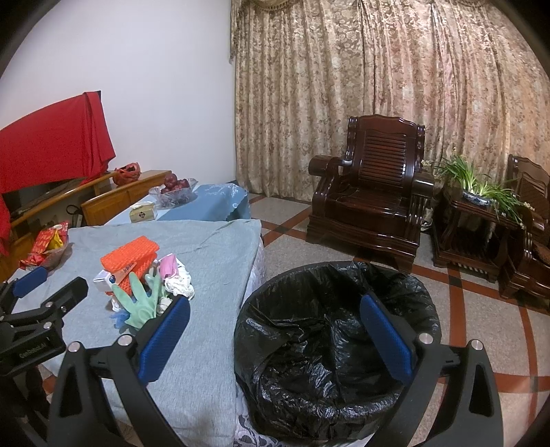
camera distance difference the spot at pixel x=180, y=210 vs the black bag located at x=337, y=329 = 47.5 cm.
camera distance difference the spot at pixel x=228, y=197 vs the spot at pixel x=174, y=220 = 38.5 cm.
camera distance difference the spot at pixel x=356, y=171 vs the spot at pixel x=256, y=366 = 146.3 cm.
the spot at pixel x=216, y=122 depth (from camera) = 229.0 cm.
